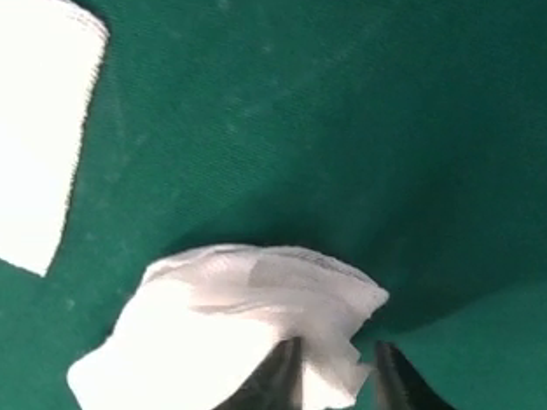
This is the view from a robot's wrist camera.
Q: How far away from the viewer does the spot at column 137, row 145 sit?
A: ~13.3cm.
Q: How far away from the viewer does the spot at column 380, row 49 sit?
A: ~10.9cm.
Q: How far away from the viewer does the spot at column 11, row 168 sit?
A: ~14.3cm.
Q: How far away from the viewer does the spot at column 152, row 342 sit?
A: ~16.1cm.
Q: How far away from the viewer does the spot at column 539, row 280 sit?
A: ~13.3cm.
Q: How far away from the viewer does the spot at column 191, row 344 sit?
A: ~15.6cm.
